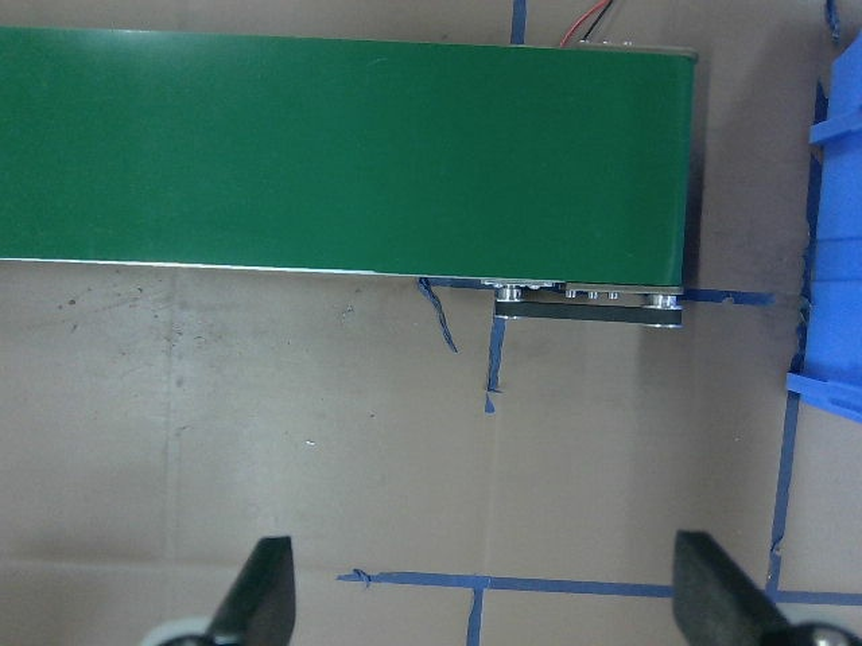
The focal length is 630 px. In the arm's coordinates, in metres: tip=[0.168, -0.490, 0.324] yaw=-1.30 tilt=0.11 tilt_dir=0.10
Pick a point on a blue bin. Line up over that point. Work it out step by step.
Blue bin: at (827, 384)
Spot straight below the gripper: (443, 394)
Error right in the picture ≈ 0.271 m
Error up in the picture ≈ 0.007 m
Picture right, in the arm's axes = (cos(yaw), sin(yaw)) = (cos(-1.30), sin(-1.30)) = (0.267, -0.964)
Picture up, in the arm's axes = (-sin(yaw), cos(yaw)) = (0.964, 0.267)
Move = error right × picture right + error up × picture up = 0.271 × (0.267, -0.964) + 0.007 × (0.964, 0.267) = (0.079, -0.259) m
New position = tip + move = (0.168, -0.490) + (0.079, -0.259) = (0.247, -0.749) m
Distance to move = √(0.079² + (-0.259)²) = 0.271 m
Lined up before the move (within 0.02 m)? 0.271 ≥ 0.02, so no
